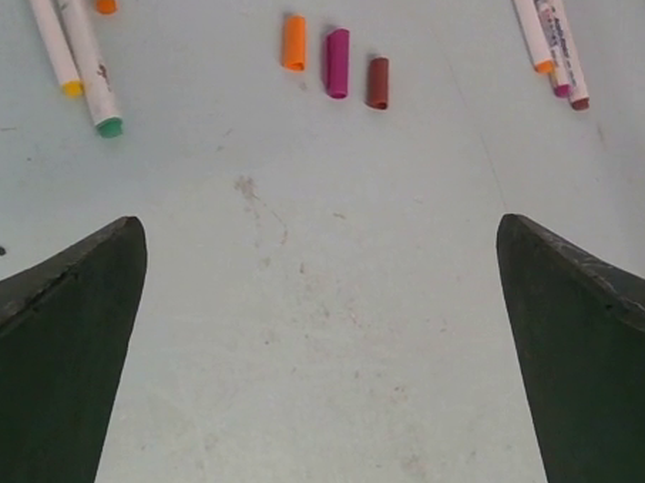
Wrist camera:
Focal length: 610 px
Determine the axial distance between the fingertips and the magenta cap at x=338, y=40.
The magenta cap at x=338, y=40 is 8 in ahead.

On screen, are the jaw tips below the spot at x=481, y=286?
No.

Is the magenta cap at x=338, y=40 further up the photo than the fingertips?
Yes.

